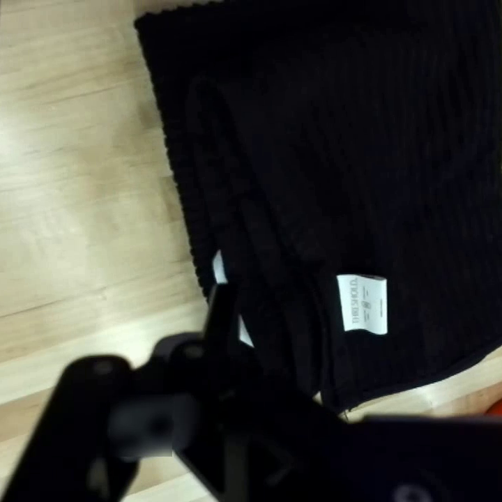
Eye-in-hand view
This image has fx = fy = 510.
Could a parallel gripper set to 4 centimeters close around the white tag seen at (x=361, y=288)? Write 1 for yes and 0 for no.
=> 1
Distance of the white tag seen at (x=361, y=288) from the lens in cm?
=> Around 29.0 centimeters
